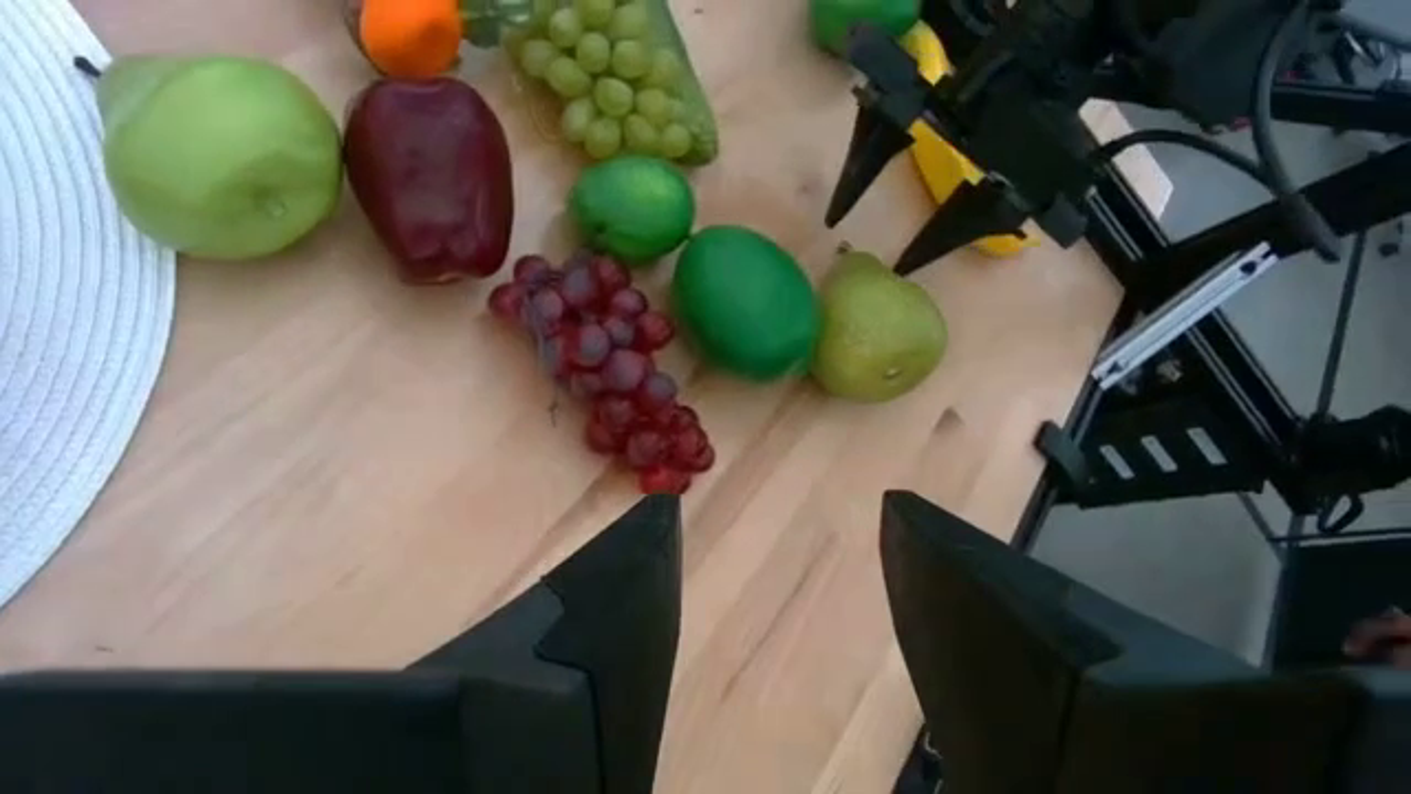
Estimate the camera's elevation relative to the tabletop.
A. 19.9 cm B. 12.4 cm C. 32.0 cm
C. 32.0 cm
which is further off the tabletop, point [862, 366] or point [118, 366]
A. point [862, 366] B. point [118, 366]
A. point [862, 366]
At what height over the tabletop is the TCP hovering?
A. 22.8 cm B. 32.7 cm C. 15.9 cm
A. 22.8 cm
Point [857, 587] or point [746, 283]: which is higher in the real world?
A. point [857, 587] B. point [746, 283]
B. point [746, 283]
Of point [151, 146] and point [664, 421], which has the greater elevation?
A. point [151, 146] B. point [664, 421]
A. point [151, 146]
